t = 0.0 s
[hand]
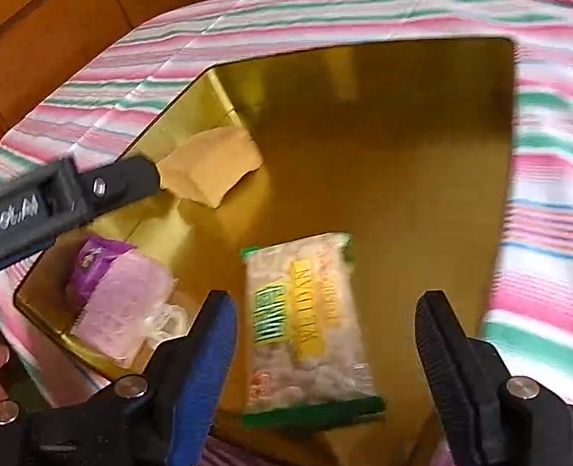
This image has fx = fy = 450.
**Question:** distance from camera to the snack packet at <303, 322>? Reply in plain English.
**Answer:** Depth: 19.9 cm.

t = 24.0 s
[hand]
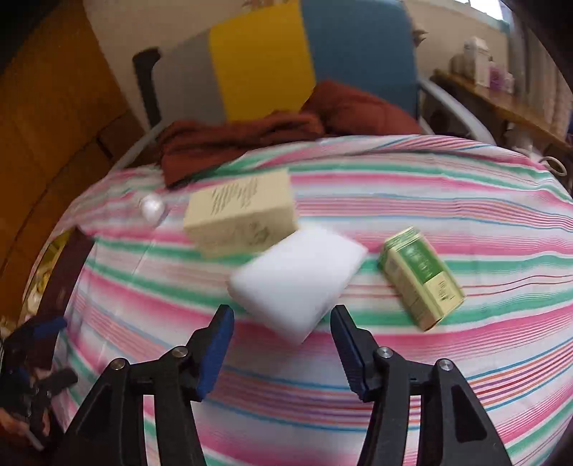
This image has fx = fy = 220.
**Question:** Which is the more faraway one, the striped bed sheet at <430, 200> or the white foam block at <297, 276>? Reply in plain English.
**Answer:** My answer is the striped bed sheet.

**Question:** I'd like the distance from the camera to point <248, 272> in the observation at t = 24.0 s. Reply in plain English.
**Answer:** About 12.5 cm.

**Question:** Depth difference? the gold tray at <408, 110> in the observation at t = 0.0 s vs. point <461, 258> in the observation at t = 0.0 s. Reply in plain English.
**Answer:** It's 9.3 cm farther away.

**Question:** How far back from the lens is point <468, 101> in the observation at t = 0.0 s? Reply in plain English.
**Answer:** Its depth is about 29.6 cm.

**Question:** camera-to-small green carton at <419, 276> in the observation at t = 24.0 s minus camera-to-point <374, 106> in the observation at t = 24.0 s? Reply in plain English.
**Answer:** Looks like -24.5 cm.

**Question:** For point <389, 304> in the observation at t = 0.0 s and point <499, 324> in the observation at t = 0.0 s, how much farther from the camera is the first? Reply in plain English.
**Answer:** Point <389, 304> in the observation at t = 0.0 s is 3.6 cm farther back.

